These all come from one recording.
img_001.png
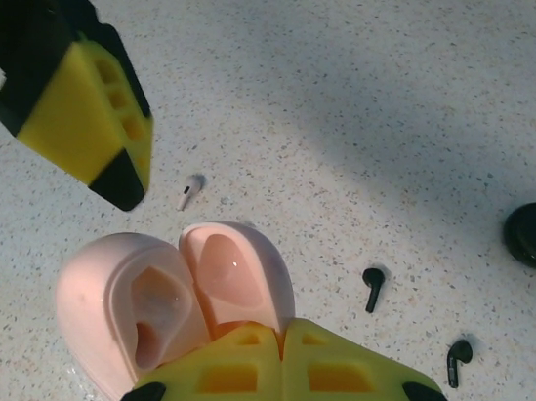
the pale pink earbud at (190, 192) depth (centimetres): 34.0
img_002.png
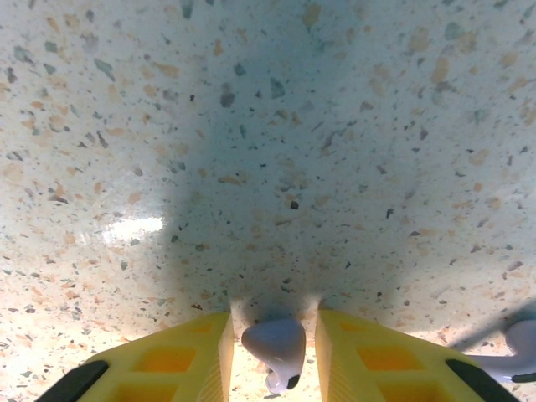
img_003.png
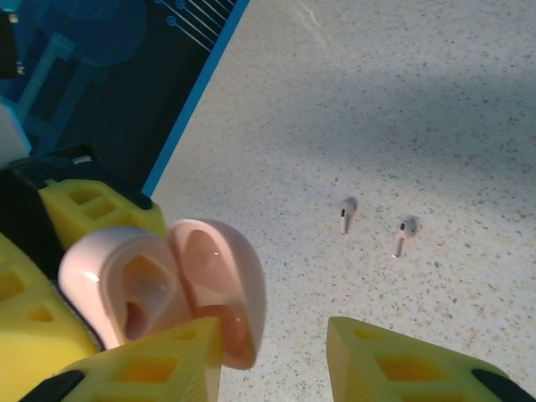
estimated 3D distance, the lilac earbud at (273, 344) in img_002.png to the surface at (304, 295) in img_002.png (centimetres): 1.5
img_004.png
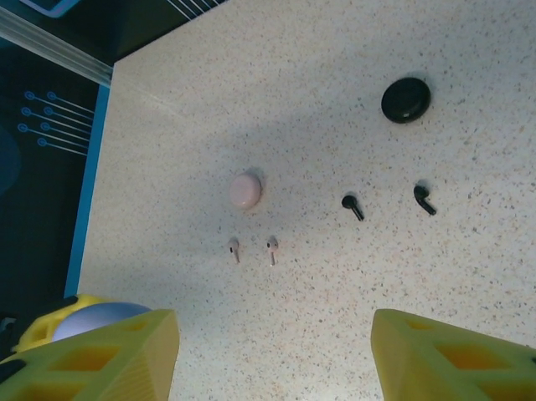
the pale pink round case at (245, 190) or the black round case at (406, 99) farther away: pale pink round case
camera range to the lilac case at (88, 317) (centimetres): 15.6
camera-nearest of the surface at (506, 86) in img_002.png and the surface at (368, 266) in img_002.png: surface at (506, 86) in img_002.png
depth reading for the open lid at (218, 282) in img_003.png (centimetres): 9.3
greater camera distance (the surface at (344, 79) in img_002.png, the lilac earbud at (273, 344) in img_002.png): lilac earbud at (273, 344) in img_002.png
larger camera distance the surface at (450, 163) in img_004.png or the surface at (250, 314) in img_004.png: surface at (250, 314) in img_004.png
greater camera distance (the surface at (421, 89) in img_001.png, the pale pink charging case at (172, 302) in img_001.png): surface at (421, 89) in img_001.png
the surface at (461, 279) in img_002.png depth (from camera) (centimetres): 8.4
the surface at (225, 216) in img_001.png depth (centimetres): 33.2
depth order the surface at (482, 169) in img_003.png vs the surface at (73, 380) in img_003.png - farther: surface at (482, 169) in img_003.png
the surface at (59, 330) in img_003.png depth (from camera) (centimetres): 7.9
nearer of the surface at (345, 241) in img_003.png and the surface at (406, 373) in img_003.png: surface at (406, 373) in img_003.png
